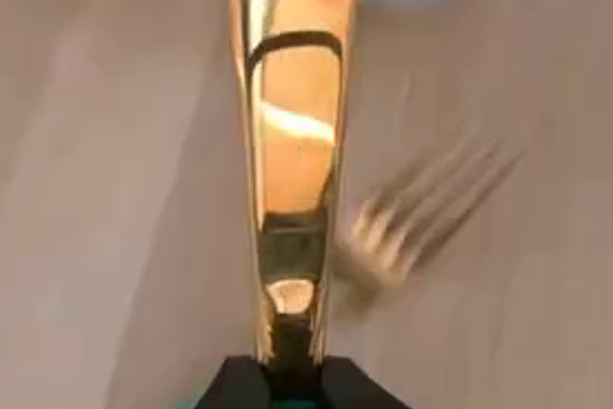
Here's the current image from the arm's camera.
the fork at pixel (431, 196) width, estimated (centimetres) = 2.5
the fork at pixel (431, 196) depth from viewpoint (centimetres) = 21.9
